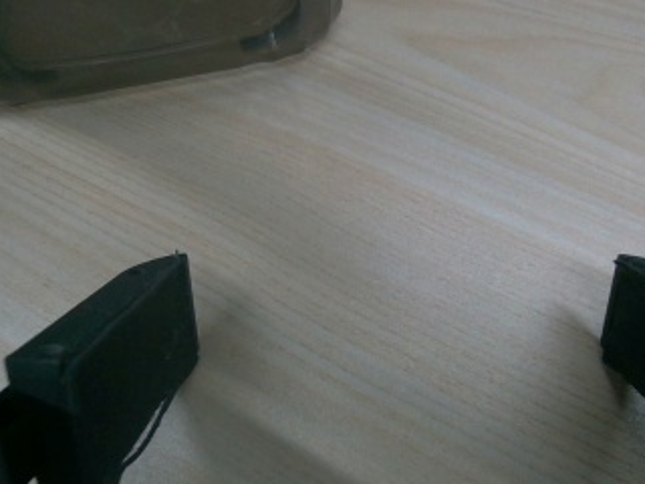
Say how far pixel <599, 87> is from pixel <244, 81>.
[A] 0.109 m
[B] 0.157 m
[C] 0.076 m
[A]
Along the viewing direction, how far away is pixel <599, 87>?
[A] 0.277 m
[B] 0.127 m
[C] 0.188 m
[B]
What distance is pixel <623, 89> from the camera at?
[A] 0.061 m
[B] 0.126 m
[B]
